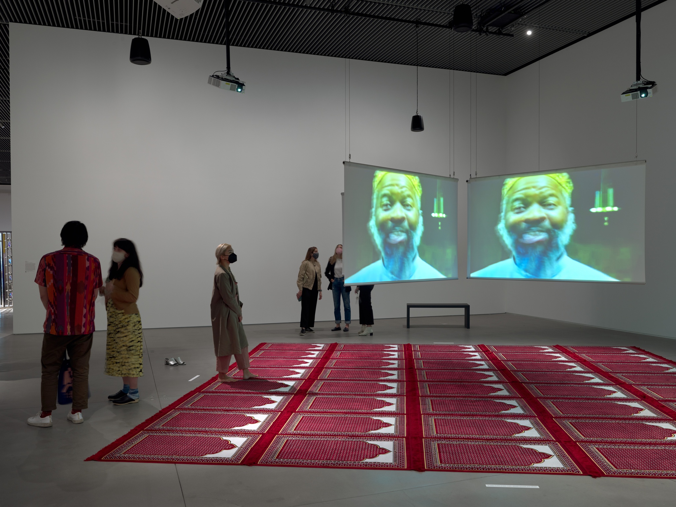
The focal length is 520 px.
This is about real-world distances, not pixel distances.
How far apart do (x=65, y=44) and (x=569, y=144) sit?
917 centimetres

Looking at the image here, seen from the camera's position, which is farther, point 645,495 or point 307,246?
point 307,246

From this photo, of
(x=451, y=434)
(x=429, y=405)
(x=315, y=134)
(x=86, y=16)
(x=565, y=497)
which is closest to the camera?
(x=565, y=497)

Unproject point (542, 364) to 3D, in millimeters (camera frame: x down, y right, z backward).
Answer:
(1311, 2417, -6152)

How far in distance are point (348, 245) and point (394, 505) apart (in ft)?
14.0

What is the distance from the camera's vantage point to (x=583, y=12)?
856cm

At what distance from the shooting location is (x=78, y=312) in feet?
12.5

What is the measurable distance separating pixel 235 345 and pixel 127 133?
5617 mm

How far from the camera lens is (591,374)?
559 cm

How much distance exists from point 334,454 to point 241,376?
2.32 meters

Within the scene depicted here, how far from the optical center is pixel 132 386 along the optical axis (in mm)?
4508

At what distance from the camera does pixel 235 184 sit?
9.53 meters

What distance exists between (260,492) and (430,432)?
141 centimetres

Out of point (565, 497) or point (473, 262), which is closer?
point (565, 497)

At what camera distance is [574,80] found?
9.80 m

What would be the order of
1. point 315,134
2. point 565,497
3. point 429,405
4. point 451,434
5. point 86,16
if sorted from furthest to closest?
point 315,134 > point 86,16 > point 429,405 > point 451,434 > point 565,497

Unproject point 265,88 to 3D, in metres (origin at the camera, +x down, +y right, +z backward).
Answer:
(-3.11, -1.37, -9.80)

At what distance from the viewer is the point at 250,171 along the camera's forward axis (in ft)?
31.6

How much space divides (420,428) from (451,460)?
604mm

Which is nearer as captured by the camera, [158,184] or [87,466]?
[87,466]

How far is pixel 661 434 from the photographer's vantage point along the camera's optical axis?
146 inches

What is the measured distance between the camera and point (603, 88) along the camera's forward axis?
9.14 metres

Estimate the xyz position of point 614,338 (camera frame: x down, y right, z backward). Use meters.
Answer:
(1.31, 4.28, -8.03)
